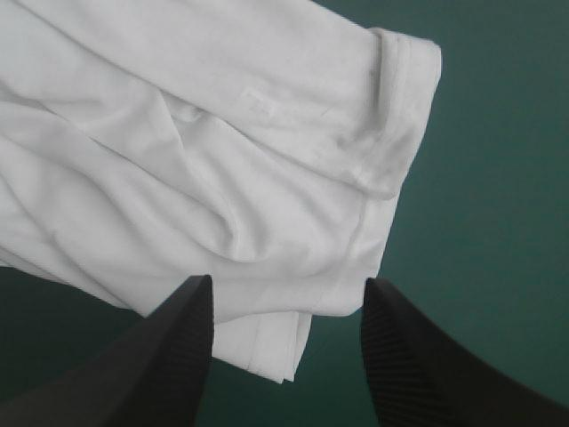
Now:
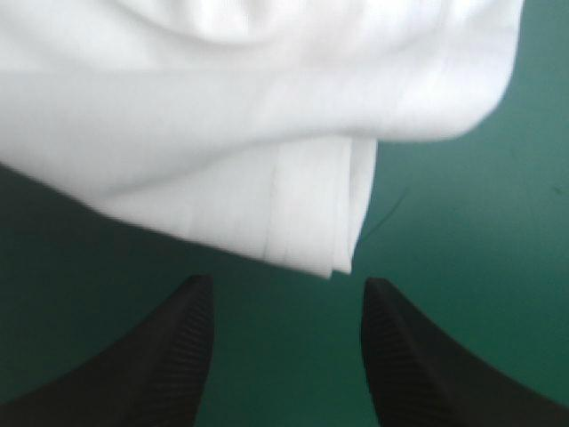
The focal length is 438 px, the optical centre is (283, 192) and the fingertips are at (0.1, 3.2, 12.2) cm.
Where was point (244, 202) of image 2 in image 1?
[242, 336]
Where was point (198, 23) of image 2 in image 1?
[232, 254]
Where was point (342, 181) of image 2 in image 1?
[293, 330]
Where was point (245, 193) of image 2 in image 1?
[243, 332]
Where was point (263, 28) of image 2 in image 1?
[262, 257]
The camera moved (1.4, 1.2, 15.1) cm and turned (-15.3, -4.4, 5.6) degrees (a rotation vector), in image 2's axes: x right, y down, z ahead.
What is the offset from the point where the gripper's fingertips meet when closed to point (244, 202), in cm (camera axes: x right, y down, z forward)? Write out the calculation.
Same point in image 1: (242, 336)
Lens distortion: small
With the camera's turn undone = (242, 336) rotated by (15.3, 4.4, -5.6) degrees = (285, 216)
Disparity in x = 285 − 244 = 41 px
Pixels from centre = 285 − 283 = 2 px
Depth = (focal length × move right − pixels from centre × move ahead) ÷ disparity = (438 × 1.4 − 2 × 15.1) ÷ 41 = (613.2 − 30.2) ÷ 41 = 583 ÷ 41 = 14.2 cm
Right of the camera = (x − centre x) × depth ÷ focal length = (244 − 283) × 14.2 ÷ 438 = -1.3 cm
Down from the camera = (y − centre y) × depth ÷ focal length = (202 − 192) × 14.2 ÷ 438 = 0.3 cm
From the fingertips = (right, down, depth) − fingertips = (-1.3, 0.3, 14.2) − (0.1, 3.2, 12.2) = (-1.4, -2.9, 2.0) cm
Is that point where the fingertips would close? no
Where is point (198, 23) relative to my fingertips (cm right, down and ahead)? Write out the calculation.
Same point in image 1: (232, 254)
Lens distortion: small
With the camera's turn undone = (232, 254) rotated by (15.3, 4.4, -5.6) degrees = (267, 139)
Disparity in y = 139 − 23 = 116 px
Pixels from centre = 139 − 192 = -53 px
Depth = (focal length × move down − pixels from centre × move ahead) ÷ disparity = (438 × 1.2 − (-53) × 15.1) ÷ 116 = (525.6 − (-800.3)) ÷ 116 = 1325.9 ÷ 116 = 11.4 cm
Right of the camera = (x − centre x) × depth ÷ focal length = (198 − 283) × 11.4 ÷ 438 = -2.2 cm
Down from the camera = (y − centre y) × depth ÷ focal length = (23 − 192) × 11.4 ÷ 438 = -4.4 cm
From the fingertips = (right, down, depth) − fingertips = (-2.2, -4.4, 11.4) − (0.1, 3.2, 12.2) = (-2.3, -7.6, -0.8) cm
Is that point where the fingertips would close? no
